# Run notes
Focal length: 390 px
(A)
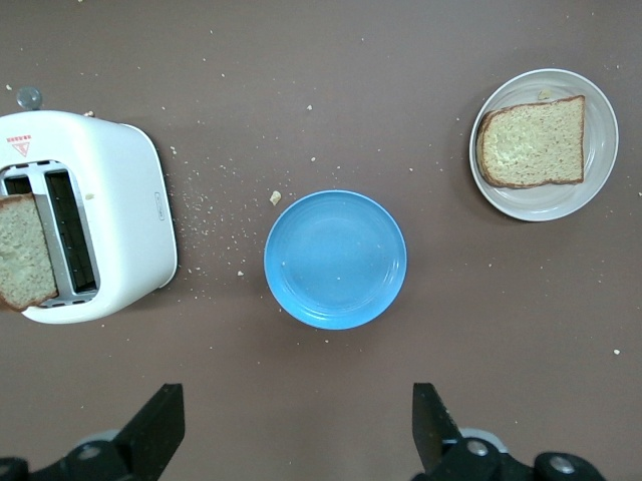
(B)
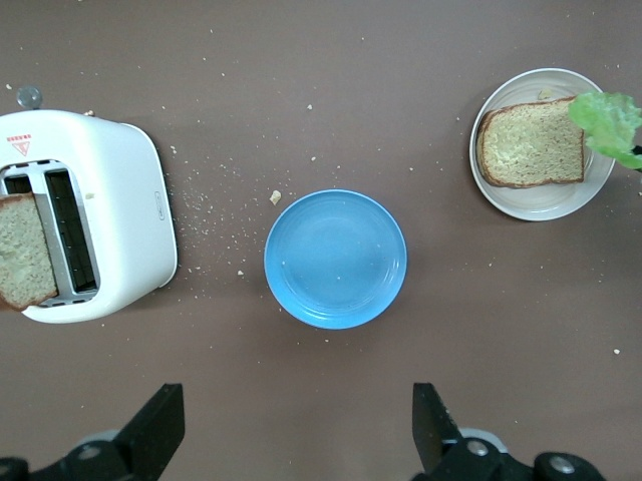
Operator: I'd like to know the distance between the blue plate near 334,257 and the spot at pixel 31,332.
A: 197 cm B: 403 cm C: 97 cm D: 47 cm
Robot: D: 47 cm
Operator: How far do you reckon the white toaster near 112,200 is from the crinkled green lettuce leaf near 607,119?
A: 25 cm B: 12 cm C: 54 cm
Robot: C: 54 cm
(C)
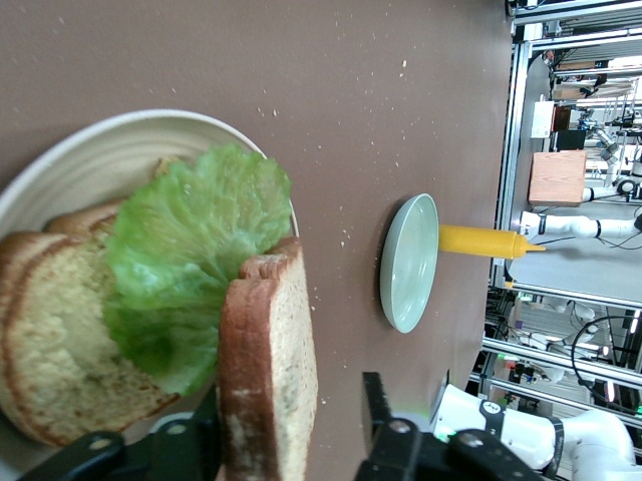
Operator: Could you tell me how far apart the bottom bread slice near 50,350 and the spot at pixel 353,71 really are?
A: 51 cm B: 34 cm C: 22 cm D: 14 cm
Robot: B: 34 cm
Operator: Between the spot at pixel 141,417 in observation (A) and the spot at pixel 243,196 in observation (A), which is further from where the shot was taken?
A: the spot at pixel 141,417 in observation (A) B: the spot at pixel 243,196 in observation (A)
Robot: B: the spot at pixel 243,196 in observation (A)
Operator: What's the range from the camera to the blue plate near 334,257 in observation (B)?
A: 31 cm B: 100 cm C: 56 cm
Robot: C: 56 cm
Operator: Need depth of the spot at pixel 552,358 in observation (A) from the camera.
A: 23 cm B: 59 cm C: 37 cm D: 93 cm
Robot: B: 59 cm
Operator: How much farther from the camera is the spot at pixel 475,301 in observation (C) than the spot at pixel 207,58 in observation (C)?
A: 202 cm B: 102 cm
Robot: B: 102 cm
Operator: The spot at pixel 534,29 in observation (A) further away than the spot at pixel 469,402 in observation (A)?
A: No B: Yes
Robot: A: No
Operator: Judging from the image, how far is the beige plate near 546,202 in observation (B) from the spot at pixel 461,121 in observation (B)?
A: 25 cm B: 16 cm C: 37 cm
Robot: B: 16 cm
